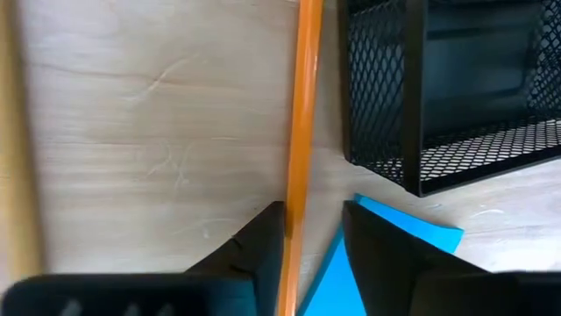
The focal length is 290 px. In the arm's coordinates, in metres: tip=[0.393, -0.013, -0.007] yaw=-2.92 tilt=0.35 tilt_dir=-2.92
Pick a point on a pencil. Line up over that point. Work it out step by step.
Pencil: pixel (301, 149)
Where the gripper would land: (309, 210)
Error right in the picture ≈ -0.005 m
Error up in the picture ≈ 0.026 m
Picture right, in the arm's axes = (cos(yaw), sin(yaw)) = (cos(-2.92), sin(-2.92)) = (-0.976, -0.220)
Picture up, in the arm's axes = (-sin(yaw), cos(yaw)) = (0.220, -0.976)
Move = error right × picture right + error up × picture up = -0.005 × (-0.976, -0.220) + 0.026 × (0.220, -0.976) = (0.011, -0.024) m
Target = tip + move = (0.393, -0.013) + (0.011, -0.024) = (0.404, -0.037) m
Distance to move = √(0.011² + (-0.024)²) = 0.026 m
Lined up to begin with (within 0.02 m)? 0.026 ≥ 0.02, so no
